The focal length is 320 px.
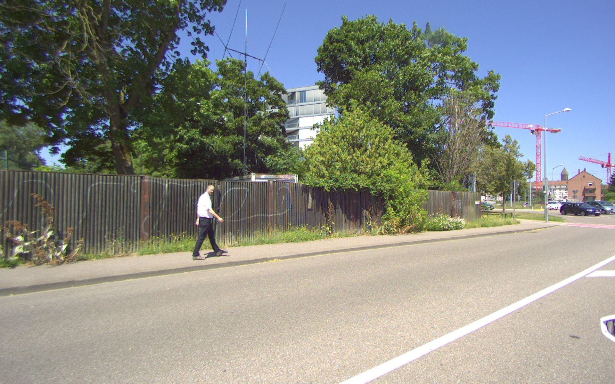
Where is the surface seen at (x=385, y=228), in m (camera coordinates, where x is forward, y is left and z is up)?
(14.12, -3.37, -1.45)

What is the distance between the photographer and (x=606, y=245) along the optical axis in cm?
1059

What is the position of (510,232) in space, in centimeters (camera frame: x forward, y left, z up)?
(1511, -960, -177)

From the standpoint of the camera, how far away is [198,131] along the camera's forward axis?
92.0 ft

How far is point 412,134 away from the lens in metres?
20.7

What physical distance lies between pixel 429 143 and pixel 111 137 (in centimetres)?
2076

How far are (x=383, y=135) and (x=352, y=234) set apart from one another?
8.34m

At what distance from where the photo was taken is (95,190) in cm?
806

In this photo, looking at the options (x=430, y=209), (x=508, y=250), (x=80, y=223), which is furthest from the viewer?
(x=430, y=209)

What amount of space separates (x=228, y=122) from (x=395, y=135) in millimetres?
15107

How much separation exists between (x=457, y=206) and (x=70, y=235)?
18.3 meters

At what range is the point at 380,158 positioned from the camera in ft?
54.9

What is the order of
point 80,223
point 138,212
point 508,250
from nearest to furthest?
1. point 80,223
2. point 138,212
3. point 508,250

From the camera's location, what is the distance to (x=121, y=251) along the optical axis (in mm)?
8254

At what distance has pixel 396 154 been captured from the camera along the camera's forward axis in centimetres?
1658

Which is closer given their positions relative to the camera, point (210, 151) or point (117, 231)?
point (117, 231)

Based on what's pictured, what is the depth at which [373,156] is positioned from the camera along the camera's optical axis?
19.3 metres

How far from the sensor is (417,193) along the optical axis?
584 inches

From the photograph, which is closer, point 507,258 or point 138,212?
point 507,258

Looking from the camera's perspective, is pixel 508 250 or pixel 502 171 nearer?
pixel 508 250

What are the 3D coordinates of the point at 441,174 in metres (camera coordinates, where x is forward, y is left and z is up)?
(21.00, -8.77, 1.24)

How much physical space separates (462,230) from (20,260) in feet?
51.0

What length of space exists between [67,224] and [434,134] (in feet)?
65.4
